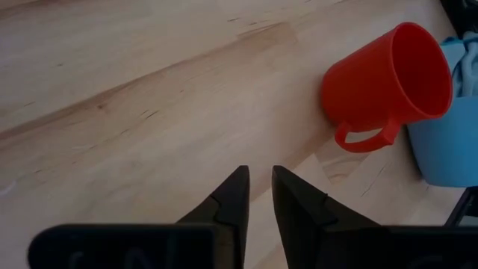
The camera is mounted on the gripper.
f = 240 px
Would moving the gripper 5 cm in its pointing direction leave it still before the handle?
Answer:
Yes
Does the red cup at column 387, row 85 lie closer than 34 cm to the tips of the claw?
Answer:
Yes
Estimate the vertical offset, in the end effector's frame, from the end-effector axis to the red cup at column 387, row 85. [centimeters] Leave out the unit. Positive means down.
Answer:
-2.8
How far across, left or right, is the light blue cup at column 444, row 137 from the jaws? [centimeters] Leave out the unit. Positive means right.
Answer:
+23.1
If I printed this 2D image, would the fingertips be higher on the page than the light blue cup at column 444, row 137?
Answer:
No
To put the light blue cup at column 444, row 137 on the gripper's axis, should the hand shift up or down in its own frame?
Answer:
down
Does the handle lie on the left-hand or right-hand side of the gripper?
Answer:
right
